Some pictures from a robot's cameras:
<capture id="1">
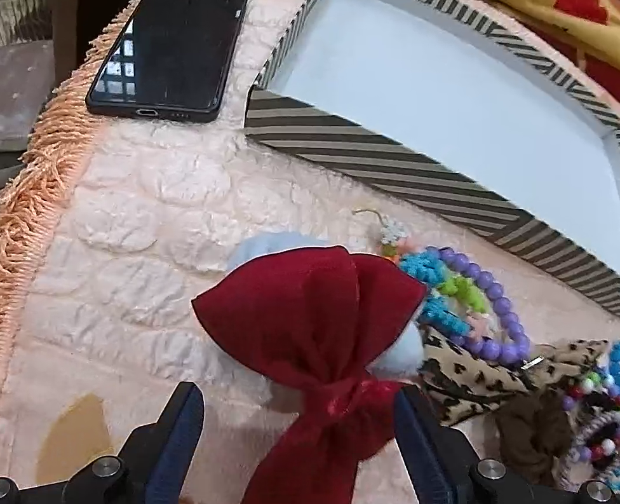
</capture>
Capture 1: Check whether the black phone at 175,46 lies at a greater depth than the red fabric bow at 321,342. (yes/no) Yes
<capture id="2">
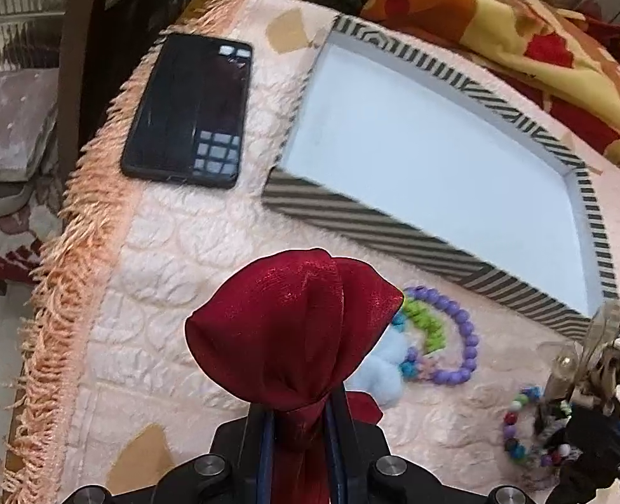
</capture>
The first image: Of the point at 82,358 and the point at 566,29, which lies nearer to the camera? The point at 82,358
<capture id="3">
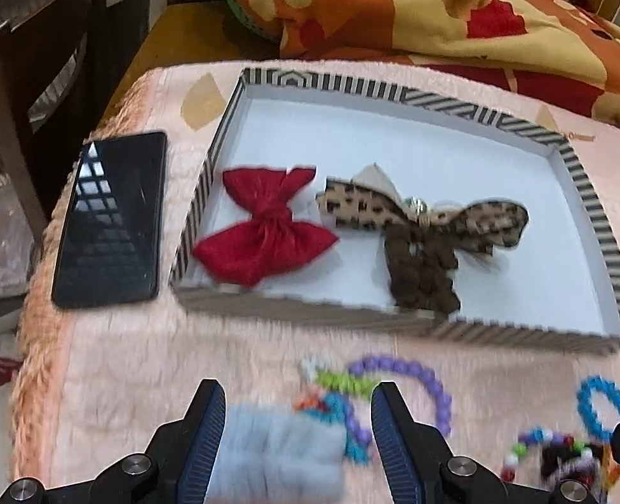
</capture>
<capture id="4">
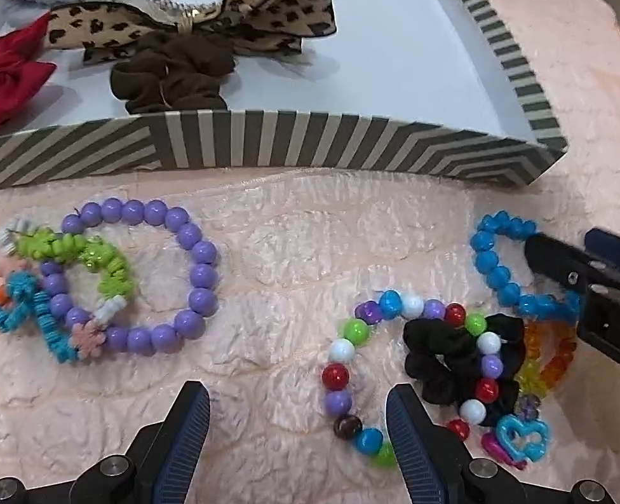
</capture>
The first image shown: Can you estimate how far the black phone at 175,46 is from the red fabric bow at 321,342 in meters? 0.197 meters
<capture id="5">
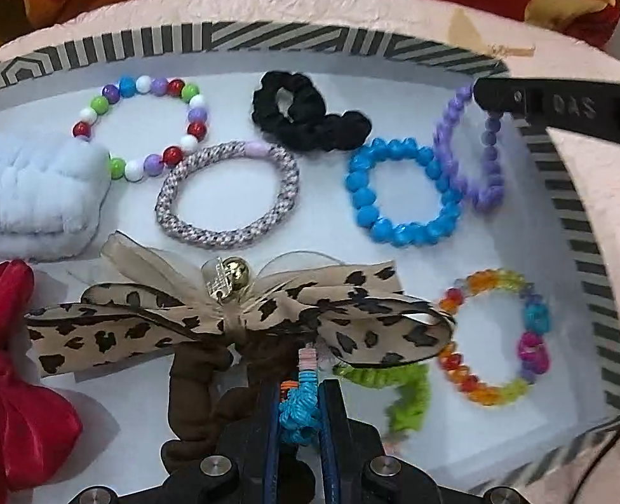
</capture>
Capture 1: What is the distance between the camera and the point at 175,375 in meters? 0.140 meters
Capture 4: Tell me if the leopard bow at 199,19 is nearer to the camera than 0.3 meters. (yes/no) Yes
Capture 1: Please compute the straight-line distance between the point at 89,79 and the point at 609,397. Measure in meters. 0.361 meters
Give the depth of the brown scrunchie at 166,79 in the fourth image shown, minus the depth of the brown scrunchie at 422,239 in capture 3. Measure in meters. -0.107 meters
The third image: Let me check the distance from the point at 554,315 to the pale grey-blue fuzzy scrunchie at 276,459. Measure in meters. 0.225 meters
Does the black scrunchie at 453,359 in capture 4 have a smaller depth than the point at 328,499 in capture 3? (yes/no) Yes
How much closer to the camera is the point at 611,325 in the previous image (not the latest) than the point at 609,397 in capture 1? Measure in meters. 0.075 meters
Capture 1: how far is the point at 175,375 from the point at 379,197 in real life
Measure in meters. 0.131 meters
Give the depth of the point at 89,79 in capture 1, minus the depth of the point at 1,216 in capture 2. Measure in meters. -0.322 meters
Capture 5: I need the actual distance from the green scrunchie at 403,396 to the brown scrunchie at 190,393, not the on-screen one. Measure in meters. 0.084 meters
